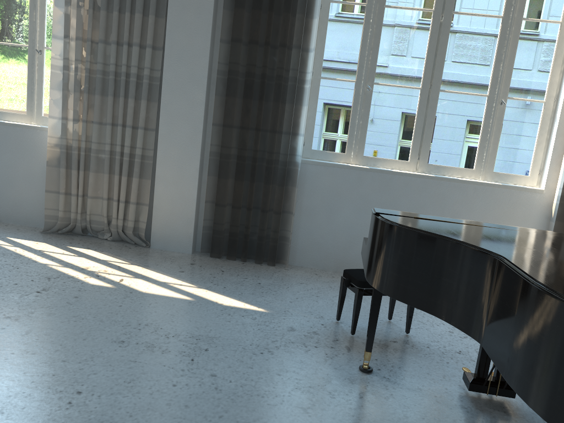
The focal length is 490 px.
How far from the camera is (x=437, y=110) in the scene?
400cm

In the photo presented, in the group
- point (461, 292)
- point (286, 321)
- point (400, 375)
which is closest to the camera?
point (461, 292)

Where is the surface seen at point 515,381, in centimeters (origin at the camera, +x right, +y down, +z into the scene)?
(62, 43, 129)

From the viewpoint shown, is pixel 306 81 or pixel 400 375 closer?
pixel 400 375

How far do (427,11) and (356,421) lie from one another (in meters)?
3.23

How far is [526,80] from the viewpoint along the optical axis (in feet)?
12.7

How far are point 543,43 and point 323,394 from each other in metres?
3.30

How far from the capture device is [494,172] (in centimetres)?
402

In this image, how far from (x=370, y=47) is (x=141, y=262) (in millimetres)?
2515

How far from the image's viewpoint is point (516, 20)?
3820mm

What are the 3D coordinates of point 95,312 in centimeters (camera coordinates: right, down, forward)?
(-106, 54, 276)

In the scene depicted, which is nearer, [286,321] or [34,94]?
[286,321]

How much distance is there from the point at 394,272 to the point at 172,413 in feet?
3.38

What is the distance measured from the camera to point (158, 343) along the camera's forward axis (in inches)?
97.4

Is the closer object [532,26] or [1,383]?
[1,383]

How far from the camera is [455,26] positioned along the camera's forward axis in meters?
3.89

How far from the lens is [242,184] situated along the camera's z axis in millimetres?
4055

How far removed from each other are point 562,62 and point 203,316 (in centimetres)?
337

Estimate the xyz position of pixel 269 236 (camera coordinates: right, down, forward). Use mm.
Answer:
(-112, 163, 4214)

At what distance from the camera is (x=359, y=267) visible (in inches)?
165

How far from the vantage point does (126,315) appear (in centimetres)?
276

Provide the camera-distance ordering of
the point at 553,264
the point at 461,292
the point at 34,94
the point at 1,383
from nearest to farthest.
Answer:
the point at 553,264
the point at 461,292
the point at 1,383
the point at 34,94

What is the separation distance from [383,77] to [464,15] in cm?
77
